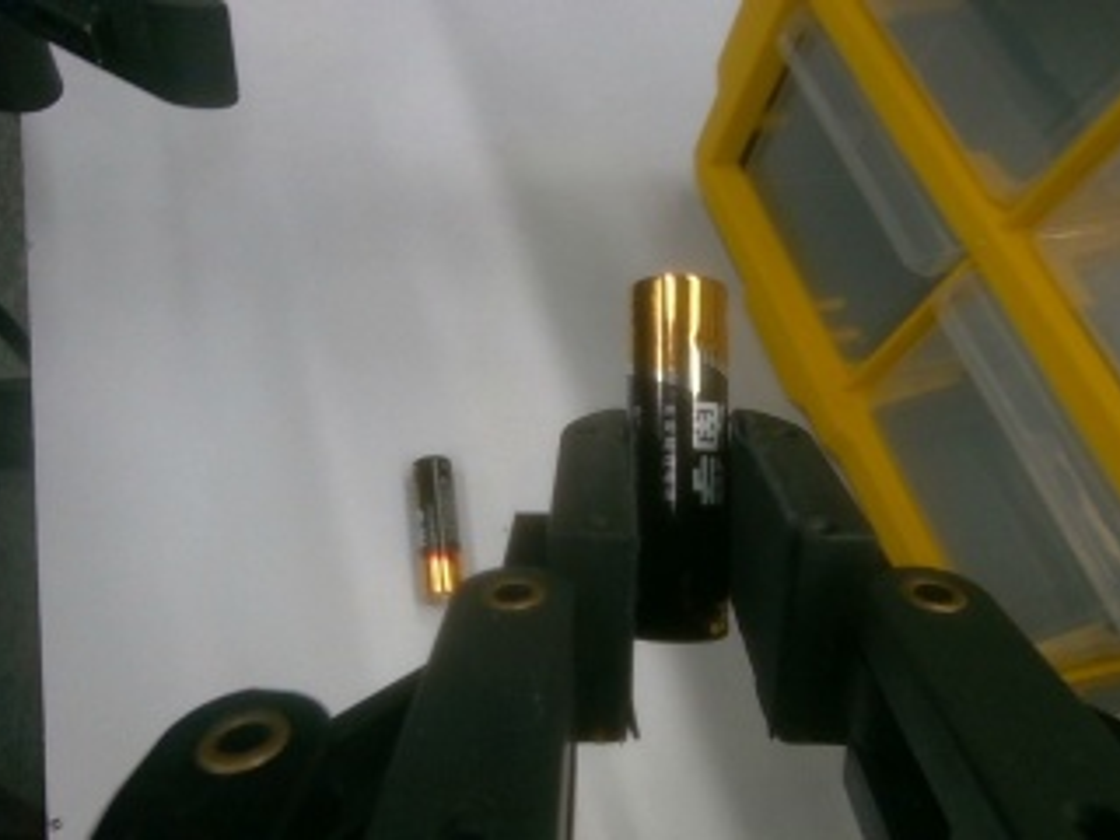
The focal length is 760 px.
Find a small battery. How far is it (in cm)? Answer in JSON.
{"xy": [435, 512], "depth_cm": 25.5}
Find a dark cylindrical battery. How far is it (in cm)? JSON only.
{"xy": [677, 379], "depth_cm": 9.3}
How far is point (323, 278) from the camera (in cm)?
29.9
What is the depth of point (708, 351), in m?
0.093
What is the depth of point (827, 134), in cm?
28.8
